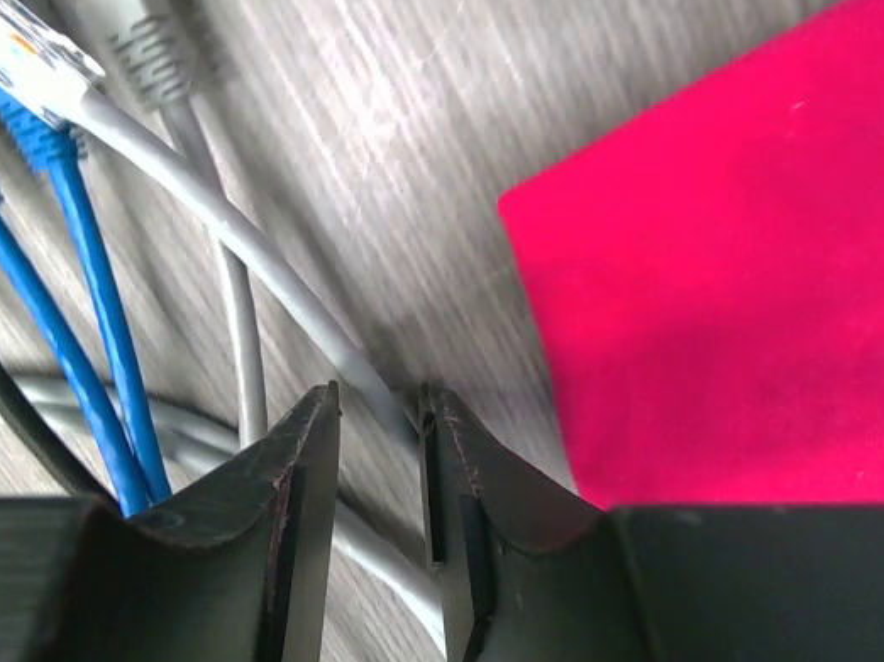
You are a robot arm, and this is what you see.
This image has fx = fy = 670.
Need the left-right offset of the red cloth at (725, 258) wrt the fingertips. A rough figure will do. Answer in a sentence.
The side-to-side move that centers the gripper on the red cloth at (725, 258) is 6 centimetres right.
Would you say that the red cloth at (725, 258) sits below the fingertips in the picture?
No.
